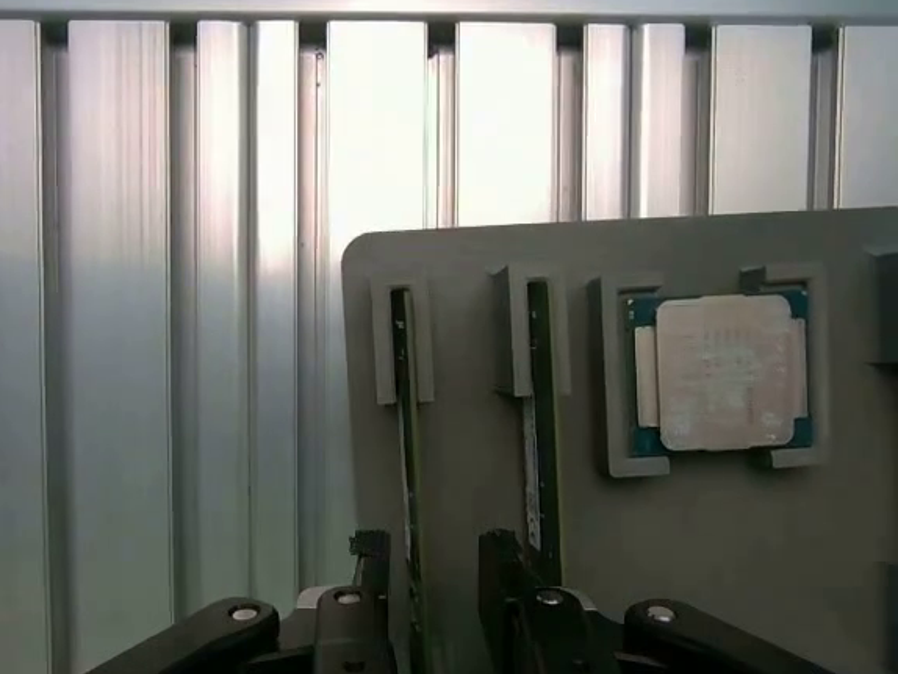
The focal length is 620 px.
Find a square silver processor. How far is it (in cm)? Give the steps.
Location: (732, 385)
Edge pixels: (729, 295), (733, 448)
Apparent size = sqrt((733 - 729)^2 + (448 - 295)^2) = 153 px
Actual size: about 4.3 cm
Depth = focal length * actual size / apparent size = 620 * 4.3 / 153 = 17.4 cm
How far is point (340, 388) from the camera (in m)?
0.19
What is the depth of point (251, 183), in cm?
19.4
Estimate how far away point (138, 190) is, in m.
0.19
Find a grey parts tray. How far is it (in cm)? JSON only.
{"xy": [775, 541], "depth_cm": 18.6}
